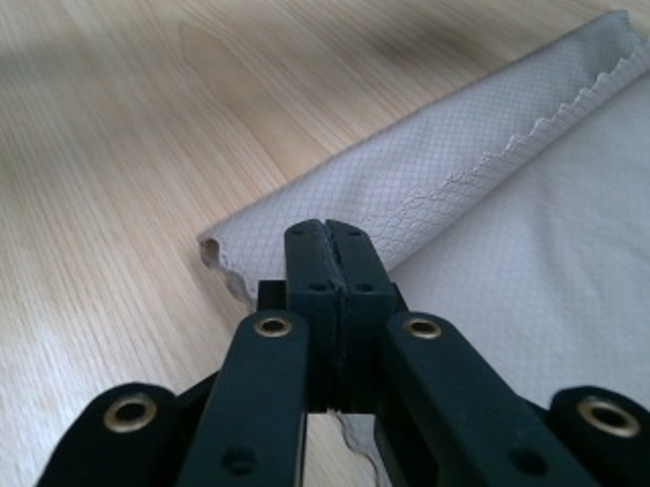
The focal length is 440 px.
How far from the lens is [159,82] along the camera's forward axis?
7.62 inches

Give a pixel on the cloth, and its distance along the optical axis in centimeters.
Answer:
(567, 264), 15.5 centimeters

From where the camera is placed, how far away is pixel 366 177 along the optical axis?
0.154 meters

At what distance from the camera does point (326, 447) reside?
10.4 centimetres

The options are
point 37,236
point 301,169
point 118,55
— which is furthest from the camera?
point 118,55

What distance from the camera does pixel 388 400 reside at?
75mm

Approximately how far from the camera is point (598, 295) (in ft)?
0.504

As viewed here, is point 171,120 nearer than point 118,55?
Yes

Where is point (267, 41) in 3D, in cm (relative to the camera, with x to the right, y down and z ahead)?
(-2.9, -10.2, 21.9)

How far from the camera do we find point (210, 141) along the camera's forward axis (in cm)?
17.6

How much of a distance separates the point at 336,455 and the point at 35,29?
23.8 centimetres

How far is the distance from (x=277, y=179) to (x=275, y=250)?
4.8 cm

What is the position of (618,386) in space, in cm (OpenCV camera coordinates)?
(8.2, 4.0, 13.1)

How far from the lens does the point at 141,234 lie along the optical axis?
0.481ft

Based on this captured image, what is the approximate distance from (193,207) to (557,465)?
0.134m

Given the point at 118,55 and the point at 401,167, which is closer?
the point at 401,167

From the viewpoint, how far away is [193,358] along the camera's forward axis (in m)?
0.125

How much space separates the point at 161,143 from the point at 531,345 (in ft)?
0.485
